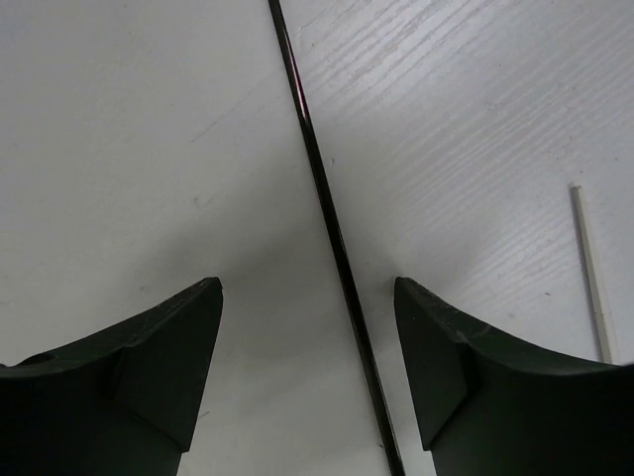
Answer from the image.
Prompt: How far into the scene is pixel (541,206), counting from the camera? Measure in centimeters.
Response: 13.3 cm

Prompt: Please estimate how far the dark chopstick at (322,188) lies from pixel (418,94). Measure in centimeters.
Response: 4.4 cm

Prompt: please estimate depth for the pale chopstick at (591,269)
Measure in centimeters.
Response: 13.8 cm

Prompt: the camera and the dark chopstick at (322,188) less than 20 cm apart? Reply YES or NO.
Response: YES

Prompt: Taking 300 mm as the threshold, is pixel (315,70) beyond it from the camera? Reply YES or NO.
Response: NO

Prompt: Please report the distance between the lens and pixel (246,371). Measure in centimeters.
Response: 16.2 cm

